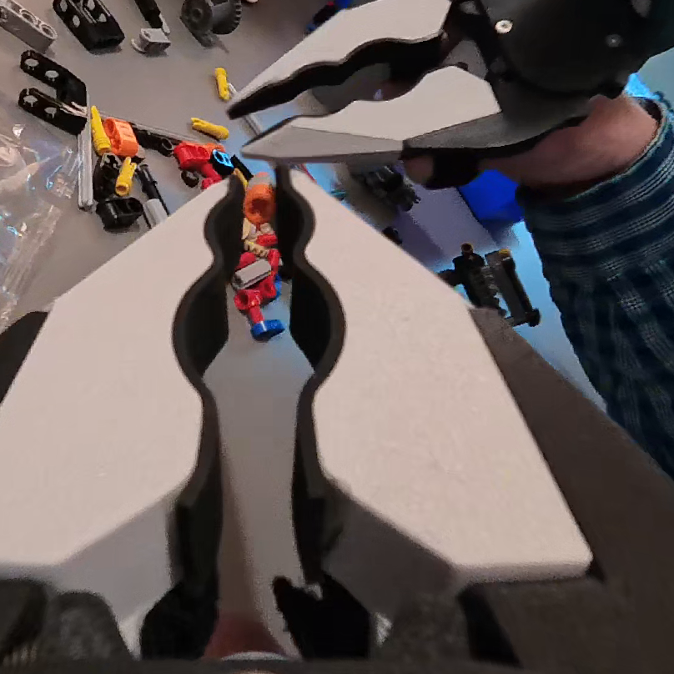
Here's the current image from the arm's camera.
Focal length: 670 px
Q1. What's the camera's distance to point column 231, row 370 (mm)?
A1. 231 mm

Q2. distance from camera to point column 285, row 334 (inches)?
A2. 10.6 in

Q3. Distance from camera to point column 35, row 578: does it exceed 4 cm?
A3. yes

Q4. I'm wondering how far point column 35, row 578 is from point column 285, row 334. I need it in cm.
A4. 20.8 cm

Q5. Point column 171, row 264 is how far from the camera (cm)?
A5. 10.1 cm

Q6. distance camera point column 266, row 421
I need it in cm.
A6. 23.4 cm

